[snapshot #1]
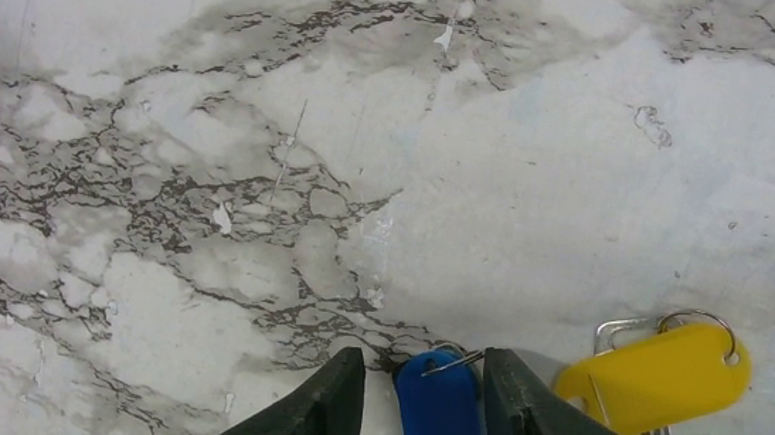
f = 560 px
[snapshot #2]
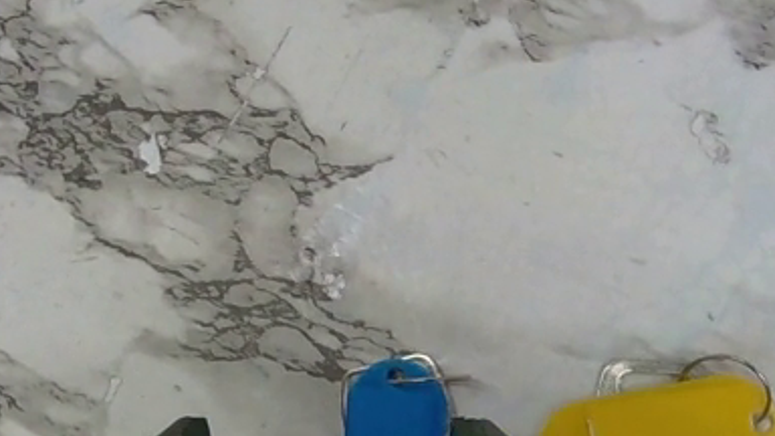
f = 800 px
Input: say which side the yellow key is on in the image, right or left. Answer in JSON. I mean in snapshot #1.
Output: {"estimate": "right"}
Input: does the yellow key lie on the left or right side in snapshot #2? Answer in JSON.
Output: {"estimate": "right"}
